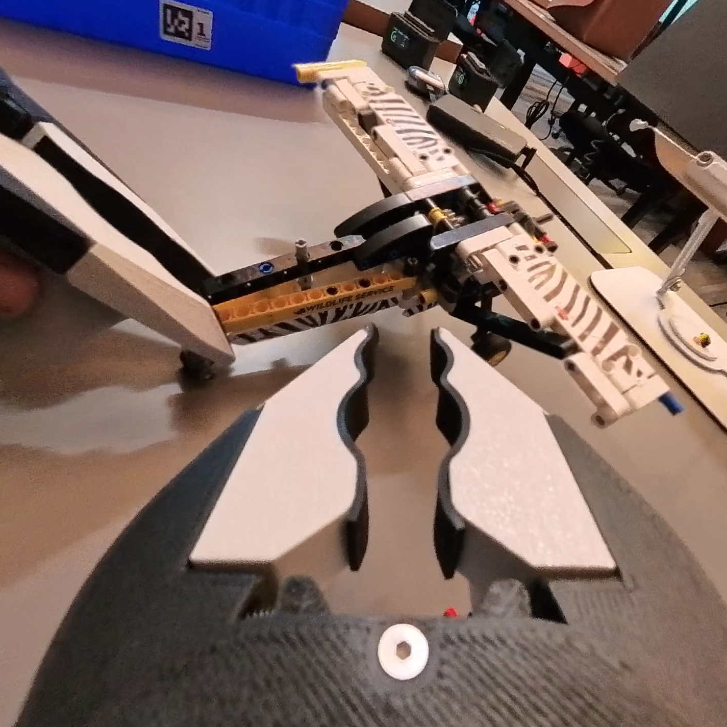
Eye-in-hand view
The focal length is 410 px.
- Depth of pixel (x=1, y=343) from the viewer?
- It's 18.6 cm away.
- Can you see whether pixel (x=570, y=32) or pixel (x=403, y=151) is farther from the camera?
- Looks like pixel (x=570, y=32).
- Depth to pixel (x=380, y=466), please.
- Its depth is about 20.7 cm.
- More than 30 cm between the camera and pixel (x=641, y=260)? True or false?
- True.
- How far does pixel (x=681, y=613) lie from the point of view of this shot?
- Pixel (x=681, y=613) sits about 5.3 cm away.
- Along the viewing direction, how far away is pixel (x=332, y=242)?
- Close to 18.5 cm.
